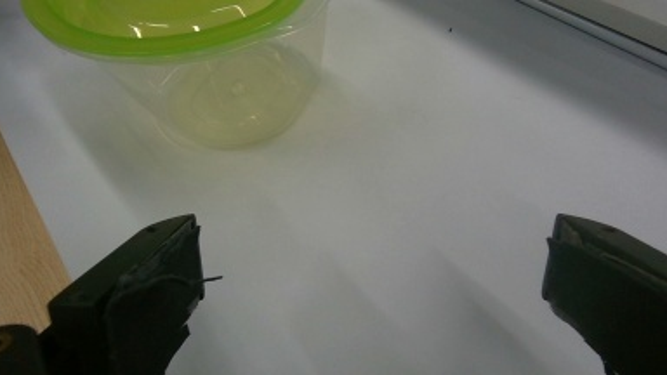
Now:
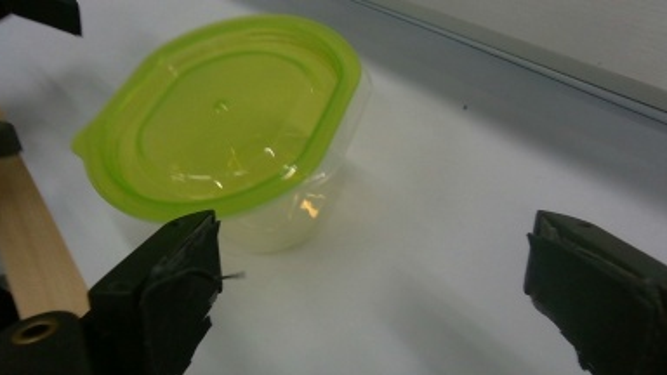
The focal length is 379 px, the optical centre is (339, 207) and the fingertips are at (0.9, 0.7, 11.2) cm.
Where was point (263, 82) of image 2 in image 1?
out of view
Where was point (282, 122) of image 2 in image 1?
out of view
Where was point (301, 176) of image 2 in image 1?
[265, 24]
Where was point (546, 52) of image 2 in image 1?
out of view
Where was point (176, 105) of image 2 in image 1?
out of view
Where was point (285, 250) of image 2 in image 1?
[244, 147]
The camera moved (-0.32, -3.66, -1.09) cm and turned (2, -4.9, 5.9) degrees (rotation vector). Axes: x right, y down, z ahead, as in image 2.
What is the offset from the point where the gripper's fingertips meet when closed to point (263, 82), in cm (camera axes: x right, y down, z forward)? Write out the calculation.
In image 1: out of view, so can't triangulate
Estimated depth ≈ 15.0 cm
Right of the camera = (x - centre x) × depth / focal length = (263 - 339) × 15.0 / 379 = -3.0 cm
Down from the camera = (y - centre y) × depth / focal length = (82 - 207) × 15.0 / 379 = -4.9 cm
From the fingertips = (right, down, depth) - fingertips = (-3.0, -4.9, 15.0) - (0.9, 0.7, 11.2) = (-3.9, -5.6, 3.8) cm
Between the fingers? no
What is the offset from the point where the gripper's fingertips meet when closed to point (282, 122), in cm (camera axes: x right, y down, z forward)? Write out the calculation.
In image 1: out of view, so can't triangulate
Estimated depth ≈ 13.7 cm
Right of the camera = (x - centre x) × depth / focal length = (282 - 339) × 13.7 / 379 = -2.1 cm
Down from the camera = (y - centre y) × depth / focal length = (122 - 207) × 13.7 / 379 = -3.1 cm
From the fingertips = (right, down, depth) - fingertips = (-2.1, -3.1, 13.7) - (0.9, 0.7, 11.2) = (-3.0, -3.8, 2.5) cm
Between the fingers? no
